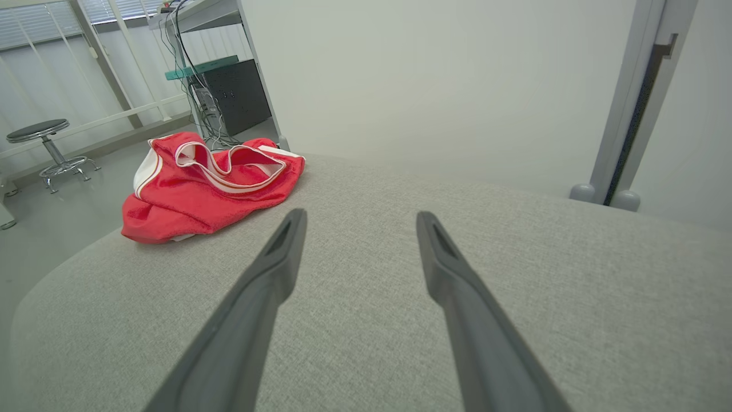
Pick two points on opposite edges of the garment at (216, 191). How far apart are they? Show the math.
Actual span ≈ 19.8 cm
Edges: (133, 184), (287, 197)
Span in pixels = sqrt((287 - 133)^2 + (197 - 184)^2) = 155 px
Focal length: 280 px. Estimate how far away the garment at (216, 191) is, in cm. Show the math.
Distance = focal length * actual span / span in pixels = 280 * 19.8 / 155 = 35.8 cm
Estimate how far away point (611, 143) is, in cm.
48.1
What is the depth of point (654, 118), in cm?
42.9
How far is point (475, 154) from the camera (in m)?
0.648
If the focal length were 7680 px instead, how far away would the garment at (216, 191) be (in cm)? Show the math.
Distance = focal length * actual span / span in pixels = 7680 * 19.8 / 155 = 981.1 cm
